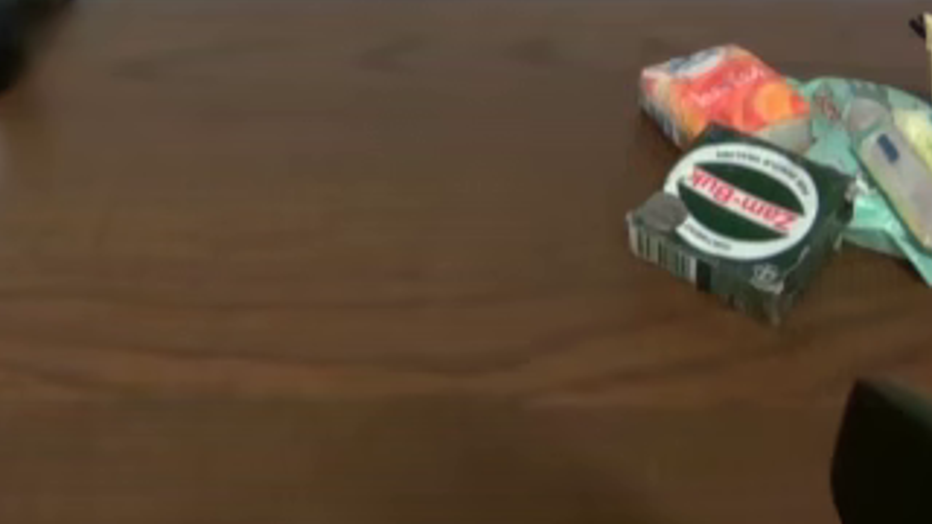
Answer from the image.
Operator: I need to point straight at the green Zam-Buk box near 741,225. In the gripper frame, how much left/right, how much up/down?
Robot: The alignment correction needed for the green Zam-Buk box near 741,225 in the gripper's frame is 15.2cm to the right and 10.7cm down.
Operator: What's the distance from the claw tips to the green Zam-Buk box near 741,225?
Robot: It's 30.4cm.
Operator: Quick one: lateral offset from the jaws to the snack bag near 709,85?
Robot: It's 17.2cm to the right.
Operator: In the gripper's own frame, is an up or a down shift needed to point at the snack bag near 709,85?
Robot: For pointing at the snack bag near 709,85, the required vertical shift in the end effector's frame is down.
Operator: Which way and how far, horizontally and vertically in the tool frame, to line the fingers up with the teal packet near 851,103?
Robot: To line the gripper up with the teal packet near 851,103 in its own frame, it should move 23.2cm to the right and 9.2cm down.
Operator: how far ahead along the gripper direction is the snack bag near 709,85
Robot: Looks like 34.0cm.
